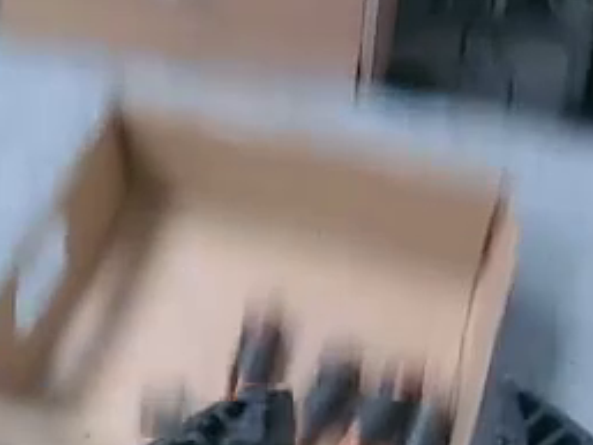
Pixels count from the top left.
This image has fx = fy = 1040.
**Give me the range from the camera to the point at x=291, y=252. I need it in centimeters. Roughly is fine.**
approx. 52 cm

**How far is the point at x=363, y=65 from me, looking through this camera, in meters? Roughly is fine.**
approx. 1.27 m

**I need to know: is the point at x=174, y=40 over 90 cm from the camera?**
yes

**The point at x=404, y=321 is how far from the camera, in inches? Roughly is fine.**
approx. 19 in

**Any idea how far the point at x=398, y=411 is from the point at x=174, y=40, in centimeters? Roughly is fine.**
approx. 92 cm

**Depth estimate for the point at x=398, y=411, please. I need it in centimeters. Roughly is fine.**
approx. 45 cm

